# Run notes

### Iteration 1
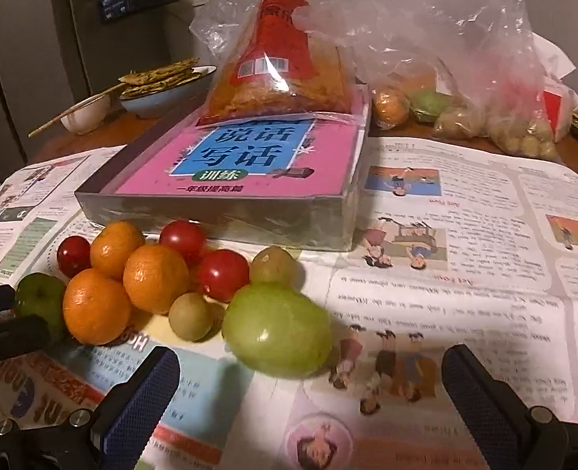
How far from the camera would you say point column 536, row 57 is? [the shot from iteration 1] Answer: approx. 20.0 cm
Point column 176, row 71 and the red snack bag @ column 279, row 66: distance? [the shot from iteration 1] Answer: approx. 26.1 cm

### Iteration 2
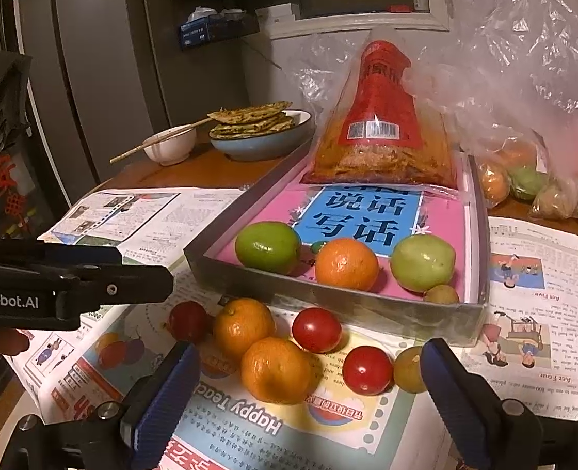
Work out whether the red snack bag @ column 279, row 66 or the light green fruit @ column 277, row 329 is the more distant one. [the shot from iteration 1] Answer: the red snack bag
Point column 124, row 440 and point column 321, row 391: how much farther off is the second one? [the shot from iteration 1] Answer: approx. 6.5 cm
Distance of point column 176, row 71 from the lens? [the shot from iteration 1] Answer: approx. 47.5 cm
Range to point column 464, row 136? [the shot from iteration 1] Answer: approx. 29.5 cm
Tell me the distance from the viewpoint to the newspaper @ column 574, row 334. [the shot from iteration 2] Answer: approx. 15.1 cm
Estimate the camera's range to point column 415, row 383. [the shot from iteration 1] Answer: approx. 12.3 cm
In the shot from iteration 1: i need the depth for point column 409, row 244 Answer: approx. 19.0 cm
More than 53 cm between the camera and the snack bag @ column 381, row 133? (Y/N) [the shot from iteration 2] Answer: N
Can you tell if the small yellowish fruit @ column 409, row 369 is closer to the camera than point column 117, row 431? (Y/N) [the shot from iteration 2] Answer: N
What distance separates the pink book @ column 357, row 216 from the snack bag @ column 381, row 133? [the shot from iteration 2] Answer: approx. 10.3 cm
